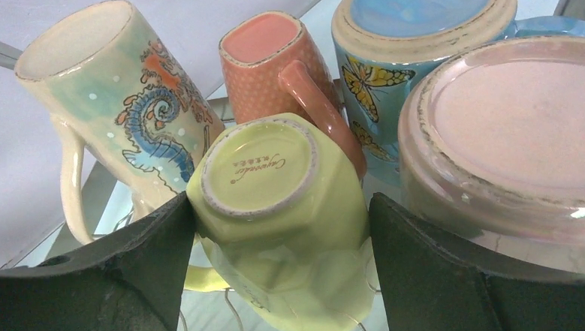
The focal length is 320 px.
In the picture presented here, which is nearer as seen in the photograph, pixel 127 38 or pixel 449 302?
pixel 449 302

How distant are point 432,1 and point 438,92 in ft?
0.212

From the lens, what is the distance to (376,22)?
0.155 m

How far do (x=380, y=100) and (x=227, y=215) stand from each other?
0.099m

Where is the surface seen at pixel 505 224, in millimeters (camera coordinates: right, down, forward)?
(59, 16, 91)

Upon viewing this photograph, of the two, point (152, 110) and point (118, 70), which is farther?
point (152, 110)

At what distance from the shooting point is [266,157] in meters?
0.126

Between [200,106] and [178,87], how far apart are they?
0.080 feet

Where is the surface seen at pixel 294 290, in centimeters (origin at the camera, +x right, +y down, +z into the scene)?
(0.1, 4.6, 11.9)

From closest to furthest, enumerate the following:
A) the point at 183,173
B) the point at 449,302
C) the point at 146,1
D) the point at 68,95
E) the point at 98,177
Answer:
the point at 449,302, the point at 68,95, the point at 183,173, the point at 98,177, the point at 146,1

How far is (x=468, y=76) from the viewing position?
0.117 m

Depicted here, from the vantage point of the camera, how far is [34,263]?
338 millimetres

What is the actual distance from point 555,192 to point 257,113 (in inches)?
5.90

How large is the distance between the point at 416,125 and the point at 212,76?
0.447 m

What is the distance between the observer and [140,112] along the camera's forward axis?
18.2 centimetres

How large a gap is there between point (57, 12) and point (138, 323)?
1.257 ft

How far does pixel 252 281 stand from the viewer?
0.387ft

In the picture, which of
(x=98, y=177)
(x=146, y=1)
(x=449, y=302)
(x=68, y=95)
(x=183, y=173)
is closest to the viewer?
(x=449, y=302)

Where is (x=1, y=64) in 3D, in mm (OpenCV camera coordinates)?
(-216, -75, 233)

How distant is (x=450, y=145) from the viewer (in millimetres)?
102

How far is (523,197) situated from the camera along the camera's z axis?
3.46 inches

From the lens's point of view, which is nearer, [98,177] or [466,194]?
[466,194]

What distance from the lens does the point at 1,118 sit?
340mm
